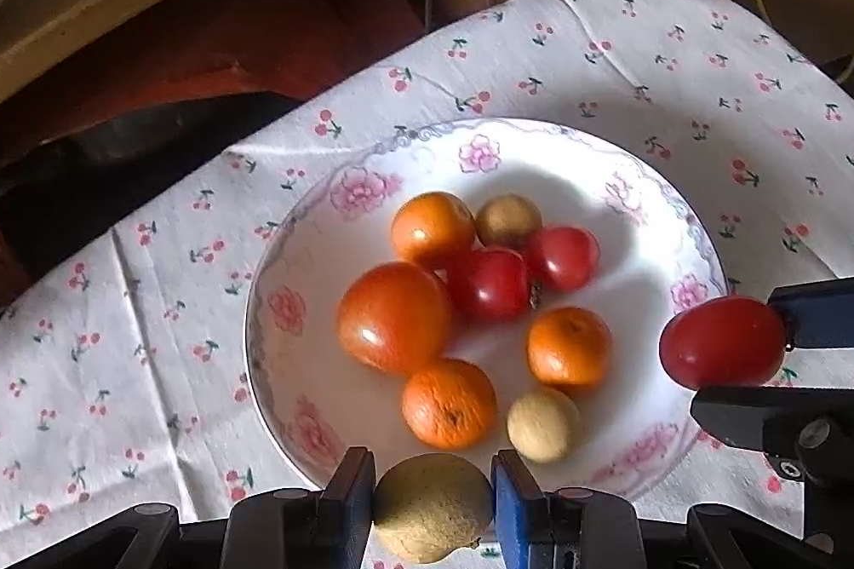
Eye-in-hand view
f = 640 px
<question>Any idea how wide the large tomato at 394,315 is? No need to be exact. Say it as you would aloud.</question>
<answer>four centimetres</answer>
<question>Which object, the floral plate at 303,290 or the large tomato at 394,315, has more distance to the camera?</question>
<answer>the floral plate</answer>
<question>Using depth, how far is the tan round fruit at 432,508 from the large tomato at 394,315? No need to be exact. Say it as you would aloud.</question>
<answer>nine centimetres</answer>
